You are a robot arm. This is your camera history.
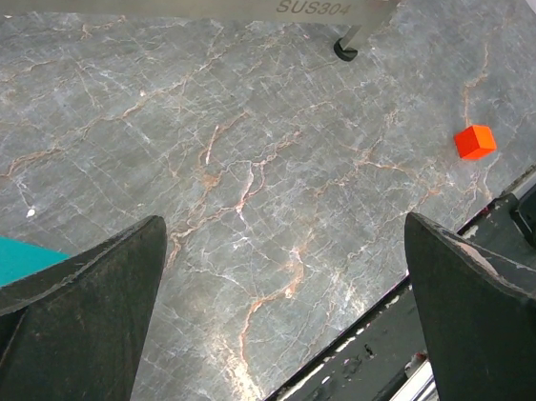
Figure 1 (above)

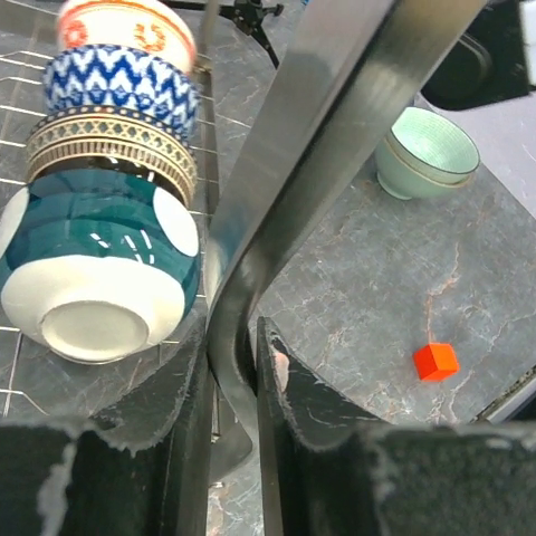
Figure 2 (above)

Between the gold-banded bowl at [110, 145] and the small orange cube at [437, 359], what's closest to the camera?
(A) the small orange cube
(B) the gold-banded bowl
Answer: (B)
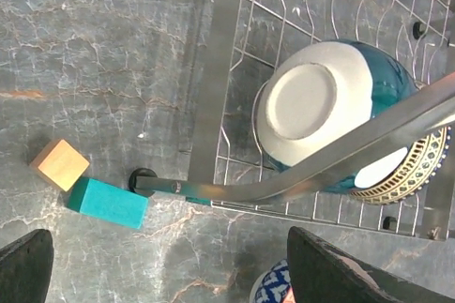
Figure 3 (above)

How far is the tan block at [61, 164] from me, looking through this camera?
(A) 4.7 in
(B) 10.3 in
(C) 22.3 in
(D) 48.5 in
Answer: (B)
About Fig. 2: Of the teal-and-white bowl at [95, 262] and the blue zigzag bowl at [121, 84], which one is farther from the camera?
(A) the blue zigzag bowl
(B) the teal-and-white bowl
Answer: (A)
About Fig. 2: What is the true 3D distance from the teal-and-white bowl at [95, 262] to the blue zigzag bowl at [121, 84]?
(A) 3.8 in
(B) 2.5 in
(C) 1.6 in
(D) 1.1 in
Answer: (A)
